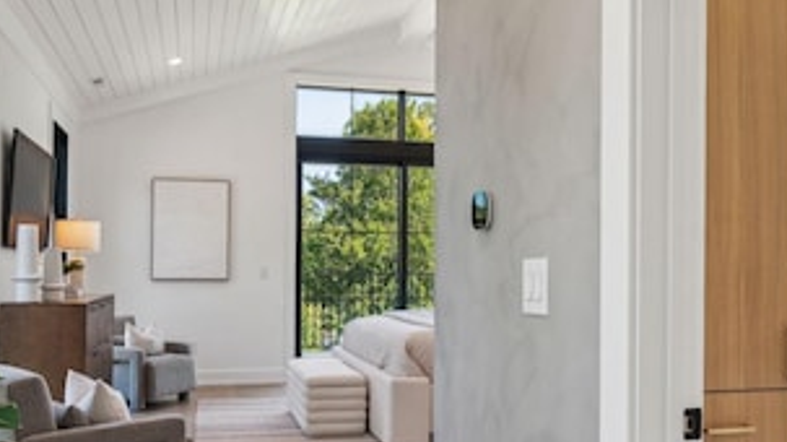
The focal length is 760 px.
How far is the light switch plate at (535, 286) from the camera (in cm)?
165.7
